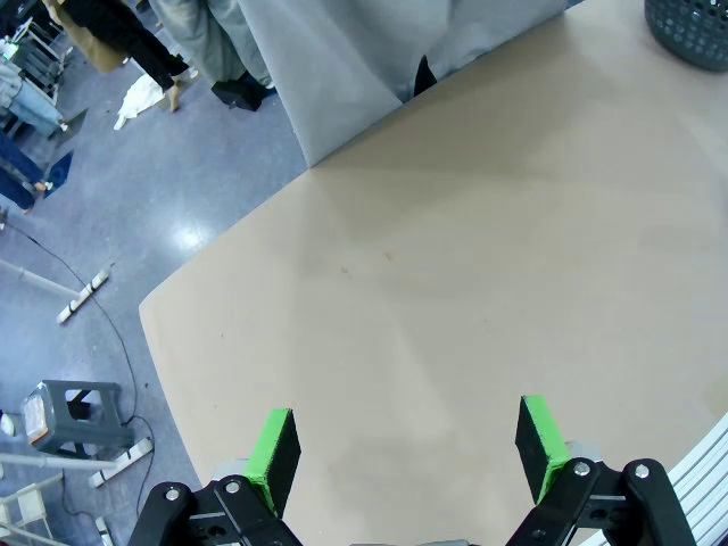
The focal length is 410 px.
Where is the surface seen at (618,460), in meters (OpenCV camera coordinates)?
(0.269, 0.191, 0.345)

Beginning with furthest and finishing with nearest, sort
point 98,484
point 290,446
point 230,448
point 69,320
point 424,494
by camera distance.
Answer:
point 69,320, point 98,484, point 230,448, point 424,494, point 290,446

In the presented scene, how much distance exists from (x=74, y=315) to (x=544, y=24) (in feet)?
8.003

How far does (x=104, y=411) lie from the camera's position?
1.518m

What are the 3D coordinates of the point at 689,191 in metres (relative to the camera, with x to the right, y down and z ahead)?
(0.417, -0.110, 0.398)

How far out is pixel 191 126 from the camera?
80.46 inches

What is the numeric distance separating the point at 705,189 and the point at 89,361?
7.817 ft

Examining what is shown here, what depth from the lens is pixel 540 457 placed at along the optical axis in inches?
3.93

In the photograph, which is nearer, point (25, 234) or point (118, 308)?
point (118, 308)

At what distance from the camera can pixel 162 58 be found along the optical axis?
6.259 ft

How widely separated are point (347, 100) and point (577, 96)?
323 mm

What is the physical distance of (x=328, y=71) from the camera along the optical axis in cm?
46.1

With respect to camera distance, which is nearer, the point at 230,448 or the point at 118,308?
the point at 230,448

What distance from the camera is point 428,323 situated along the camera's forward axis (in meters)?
0.457

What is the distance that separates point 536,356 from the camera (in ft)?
1.341

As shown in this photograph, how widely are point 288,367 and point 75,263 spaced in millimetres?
2255

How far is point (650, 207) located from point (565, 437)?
29.0cm

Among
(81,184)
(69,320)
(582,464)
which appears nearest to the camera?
(582,464)

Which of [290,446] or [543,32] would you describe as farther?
[543,32]

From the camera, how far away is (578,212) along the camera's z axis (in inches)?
17.32

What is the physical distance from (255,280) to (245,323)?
0.060 metres

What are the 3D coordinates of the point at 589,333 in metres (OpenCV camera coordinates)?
(0.246, 0.060, 0.397)

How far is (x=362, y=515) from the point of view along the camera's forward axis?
40.9 cm
